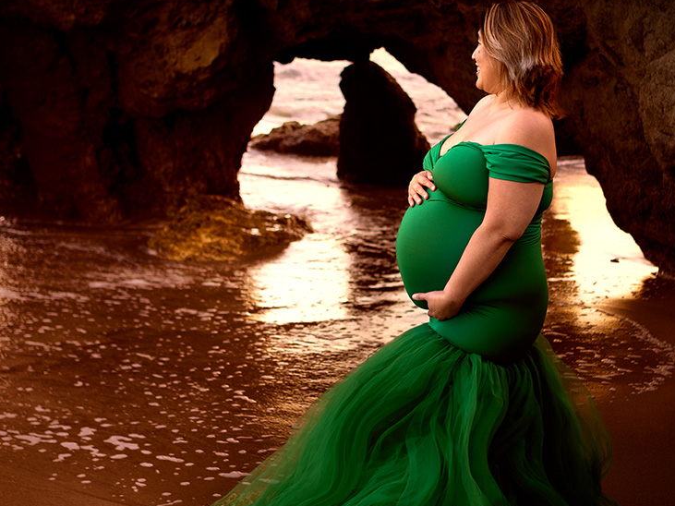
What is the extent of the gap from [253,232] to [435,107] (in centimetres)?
1737

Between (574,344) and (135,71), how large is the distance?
510cm

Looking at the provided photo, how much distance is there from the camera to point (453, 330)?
273 cm

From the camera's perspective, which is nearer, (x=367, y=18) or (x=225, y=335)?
(x=225, y=335)

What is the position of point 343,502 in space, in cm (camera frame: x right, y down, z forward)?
(2, 69, 262)

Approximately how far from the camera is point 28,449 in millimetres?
4060

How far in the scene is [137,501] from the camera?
3.60 metres

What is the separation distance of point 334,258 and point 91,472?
4.66 metres

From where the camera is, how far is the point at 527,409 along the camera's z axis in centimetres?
277

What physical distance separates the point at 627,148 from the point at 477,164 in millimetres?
4653

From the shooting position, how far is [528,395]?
9.11 feet

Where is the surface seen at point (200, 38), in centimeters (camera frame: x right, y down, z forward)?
(-121, -189, 842)

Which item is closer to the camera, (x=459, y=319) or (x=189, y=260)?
(x=459, y=319)

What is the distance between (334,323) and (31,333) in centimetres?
188

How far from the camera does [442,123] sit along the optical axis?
880 inches

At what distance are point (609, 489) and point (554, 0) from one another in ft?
13.5

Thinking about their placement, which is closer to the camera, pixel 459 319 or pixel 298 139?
pixel 459 319

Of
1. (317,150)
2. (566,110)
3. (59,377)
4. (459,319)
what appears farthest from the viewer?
(317,150)

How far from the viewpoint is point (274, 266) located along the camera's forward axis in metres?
7.96

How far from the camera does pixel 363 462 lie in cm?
268

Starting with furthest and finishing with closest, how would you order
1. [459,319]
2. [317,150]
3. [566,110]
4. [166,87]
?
[317,150] > [166,87] > [566,110] > [459,319]

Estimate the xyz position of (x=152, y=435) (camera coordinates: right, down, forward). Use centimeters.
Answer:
(-83, 82, 426)

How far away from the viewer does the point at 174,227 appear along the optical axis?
345 inches
